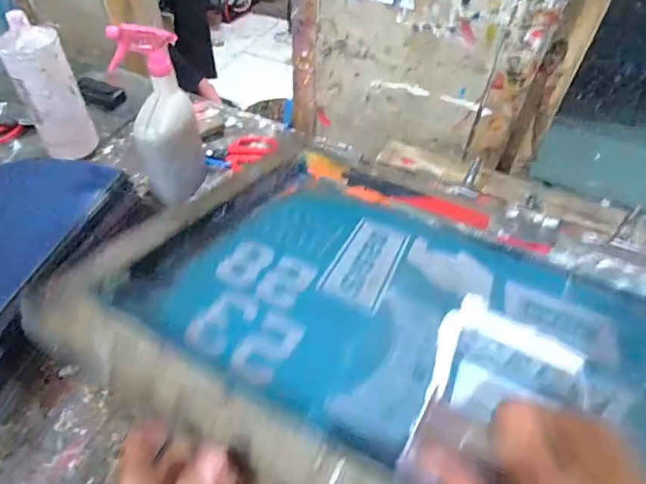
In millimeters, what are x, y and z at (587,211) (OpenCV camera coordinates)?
(401, -52, 716)

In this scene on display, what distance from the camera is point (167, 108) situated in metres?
0.588

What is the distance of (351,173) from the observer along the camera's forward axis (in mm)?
662

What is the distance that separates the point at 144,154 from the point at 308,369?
0.390 m

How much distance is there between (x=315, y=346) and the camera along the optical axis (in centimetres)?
42.0

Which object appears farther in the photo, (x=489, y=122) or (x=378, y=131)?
(x=378, y=131)

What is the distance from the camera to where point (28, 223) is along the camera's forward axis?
495 mm

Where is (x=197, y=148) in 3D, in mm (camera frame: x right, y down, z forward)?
(-195, -146, 668)

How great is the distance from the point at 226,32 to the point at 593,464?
2.777m

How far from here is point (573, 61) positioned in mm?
683

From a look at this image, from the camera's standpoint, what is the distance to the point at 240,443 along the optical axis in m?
0.294

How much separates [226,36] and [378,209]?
2300mm

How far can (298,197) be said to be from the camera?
648 millimetres

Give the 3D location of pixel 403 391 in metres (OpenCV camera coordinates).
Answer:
(0.066, 0.124, 0.405)

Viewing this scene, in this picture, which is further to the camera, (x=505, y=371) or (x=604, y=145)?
(x=604, y=145)

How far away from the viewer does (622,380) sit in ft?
1.526

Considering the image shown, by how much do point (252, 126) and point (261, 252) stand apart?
1.276 feet

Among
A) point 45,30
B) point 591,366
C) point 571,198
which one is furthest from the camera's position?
point 571,198

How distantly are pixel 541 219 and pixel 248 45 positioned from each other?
2470 mm

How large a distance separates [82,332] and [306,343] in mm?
187

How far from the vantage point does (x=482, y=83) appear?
67.7cm

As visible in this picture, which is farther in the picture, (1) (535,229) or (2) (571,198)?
(2) (571,198)

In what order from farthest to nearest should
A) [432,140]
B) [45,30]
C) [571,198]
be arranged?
[432,140], [571,198], [45,30]
